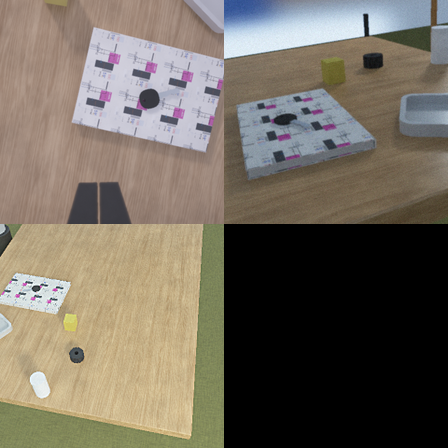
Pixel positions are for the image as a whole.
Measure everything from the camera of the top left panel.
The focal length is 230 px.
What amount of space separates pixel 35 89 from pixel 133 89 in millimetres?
134

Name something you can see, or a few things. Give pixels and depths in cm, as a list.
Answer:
- key (154,97): 31.1 cm
- book (140,71): 31.1 cm

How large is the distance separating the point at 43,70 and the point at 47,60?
0.015 metres

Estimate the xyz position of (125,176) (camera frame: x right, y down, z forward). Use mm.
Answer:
(18, 92, 328)

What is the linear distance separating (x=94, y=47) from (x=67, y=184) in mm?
193

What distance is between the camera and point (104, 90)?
307 mm

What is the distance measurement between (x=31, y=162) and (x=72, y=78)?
0.426 ft

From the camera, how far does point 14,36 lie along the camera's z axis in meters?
0.300

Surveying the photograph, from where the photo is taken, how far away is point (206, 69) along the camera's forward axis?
1.055 ft

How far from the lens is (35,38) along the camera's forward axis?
303mm

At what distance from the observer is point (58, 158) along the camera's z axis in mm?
316

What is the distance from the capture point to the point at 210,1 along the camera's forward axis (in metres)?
0.325

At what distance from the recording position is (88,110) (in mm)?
306

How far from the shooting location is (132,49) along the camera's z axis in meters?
0.308

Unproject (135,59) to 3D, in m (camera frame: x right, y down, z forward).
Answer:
(0.032, -0.072, 0.309)
